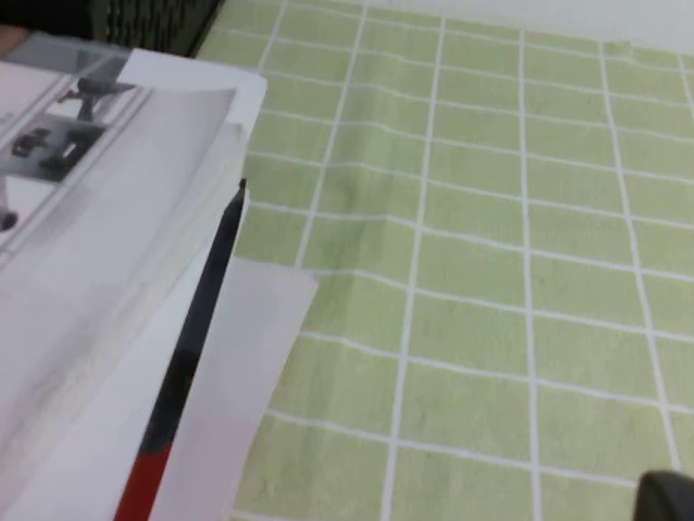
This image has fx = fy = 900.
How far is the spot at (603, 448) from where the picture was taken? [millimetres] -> 294 millimetres
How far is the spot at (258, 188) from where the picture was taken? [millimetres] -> 377 millimetres
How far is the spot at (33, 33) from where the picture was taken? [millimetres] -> 289 millimetres
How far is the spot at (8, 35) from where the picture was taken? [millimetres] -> 287 millimetres
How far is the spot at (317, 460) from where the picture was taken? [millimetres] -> 275 millimetres
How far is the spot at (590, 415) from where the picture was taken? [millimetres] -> 304 millimetres
